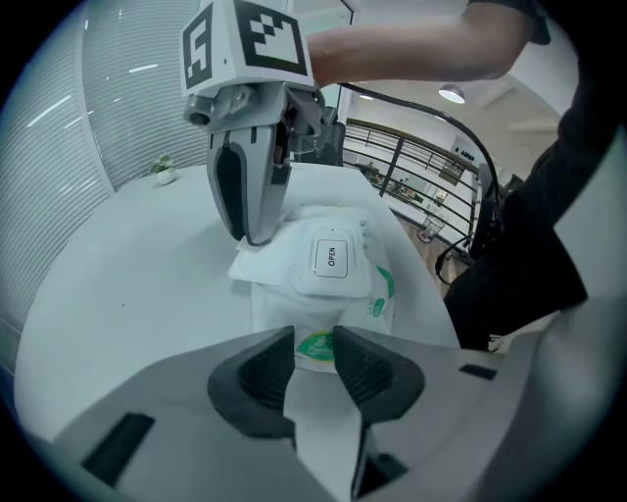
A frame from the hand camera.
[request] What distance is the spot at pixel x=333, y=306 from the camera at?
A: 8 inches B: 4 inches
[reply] B
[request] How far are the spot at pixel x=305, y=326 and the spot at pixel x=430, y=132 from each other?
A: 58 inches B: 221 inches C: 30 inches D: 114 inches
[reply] D
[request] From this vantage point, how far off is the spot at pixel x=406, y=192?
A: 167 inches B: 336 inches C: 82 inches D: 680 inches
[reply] C
